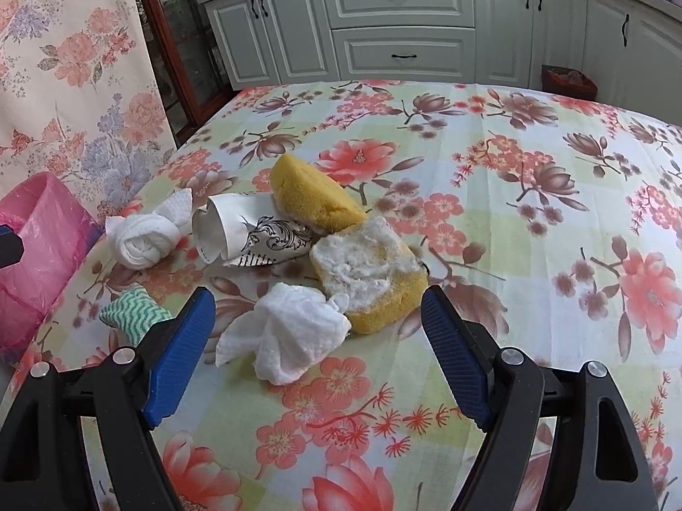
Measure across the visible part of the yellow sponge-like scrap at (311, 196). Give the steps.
Real span ≈ 6.4 cm
Edge pixels: (271, 169), (352, 225)
Span in pixels = √((352 - 271)² + (225 - 169)²) = 98 px
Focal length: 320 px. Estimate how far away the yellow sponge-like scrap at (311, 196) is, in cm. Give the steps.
Depth = focal length × real span / span in pixels = 320 × 6.4 / 98 = 20.9 cm
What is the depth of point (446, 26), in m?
1.260
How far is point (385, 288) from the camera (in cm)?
16.7
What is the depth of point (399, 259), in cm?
17.9
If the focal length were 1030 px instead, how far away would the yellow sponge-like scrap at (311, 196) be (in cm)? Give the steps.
Depth = focal length × real span / span in pixels = 1030 × 6.4 / 98 = 67.3 cm
